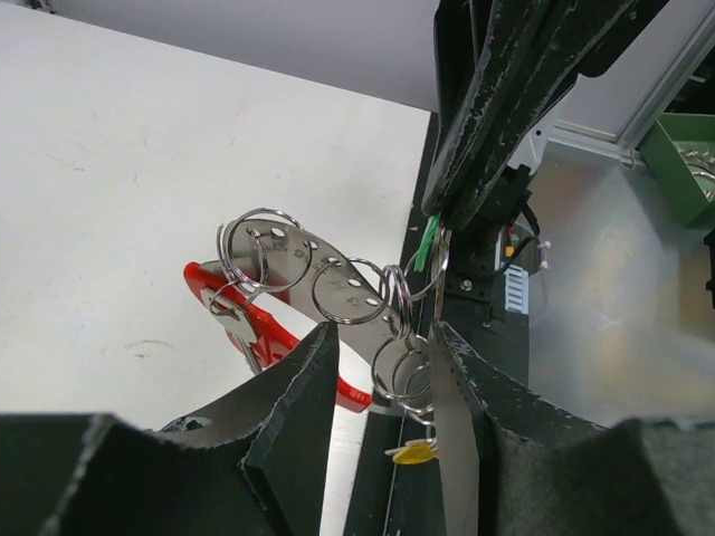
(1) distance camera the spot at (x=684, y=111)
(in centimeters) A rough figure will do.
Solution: About 180 centimeters.
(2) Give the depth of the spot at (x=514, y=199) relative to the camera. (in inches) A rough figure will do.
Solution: About 21 inches.
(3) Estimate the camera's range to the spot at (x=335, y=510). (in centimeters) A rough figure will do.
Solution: About 43 centimeters.
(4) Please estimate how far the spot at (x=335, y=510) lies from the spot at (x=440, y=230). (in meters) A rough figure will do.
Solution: About 0.38 meters.
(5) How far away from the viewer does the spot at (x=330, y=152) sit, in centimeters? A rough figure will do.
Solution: About 69 centimeters.
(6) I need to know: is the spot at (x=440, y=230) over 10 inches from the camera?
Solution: No.
